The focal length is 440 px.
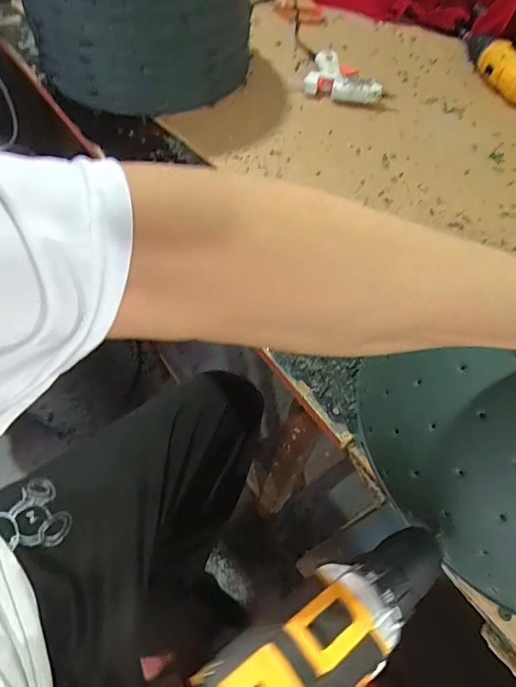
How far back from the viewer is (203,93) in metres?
0.647

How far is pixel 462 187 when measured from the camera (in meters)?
0.566

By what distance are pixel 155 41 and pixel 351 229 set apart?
1.662 feet

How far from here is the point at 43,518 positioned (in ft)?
1.509

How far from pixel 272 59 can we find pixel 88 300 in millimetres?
713

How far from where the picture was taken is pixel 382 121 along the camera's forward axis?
0.634 meters

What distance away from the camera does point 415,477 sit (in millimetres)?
328

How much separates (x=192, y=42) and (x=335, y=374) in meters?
0.464

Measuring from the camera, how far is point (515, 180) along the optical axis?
582 mm

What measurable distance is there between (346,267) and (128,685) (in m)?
0.454

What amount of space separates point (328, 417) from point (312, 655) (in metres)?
0.197

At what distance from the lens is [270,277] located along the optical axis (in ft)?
0.576

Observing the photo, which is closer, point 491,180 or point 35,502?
point 35,502

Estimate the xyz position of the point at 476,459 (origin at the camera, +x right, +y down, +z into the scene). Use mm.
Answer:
(143, 76, 288)

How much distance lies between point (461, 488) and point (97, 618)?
1.220ft

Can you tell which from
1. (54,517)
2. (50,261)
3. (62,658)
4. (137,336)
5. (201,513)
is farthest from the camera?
(201,513)

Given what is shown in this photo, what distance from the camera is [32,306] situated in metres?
0.151

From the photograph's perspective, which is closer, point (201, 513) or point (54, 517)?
point (54, 517)

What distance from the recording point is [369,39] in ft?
2.478

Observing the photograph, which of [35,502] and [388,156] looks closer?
[35,502]

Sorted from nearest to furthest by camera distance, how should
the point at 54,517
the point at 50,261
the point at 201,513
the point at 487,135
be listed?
the point at 50,261 < the point at 54,517 < the point at 201,513 < the point at 487,135

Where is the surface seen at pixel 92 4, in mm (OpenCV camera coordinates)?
(-204, -417, 543)

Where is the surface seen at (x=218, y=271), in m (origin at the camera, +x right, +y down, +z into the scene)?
(-0.016, -0.028, 0.173)
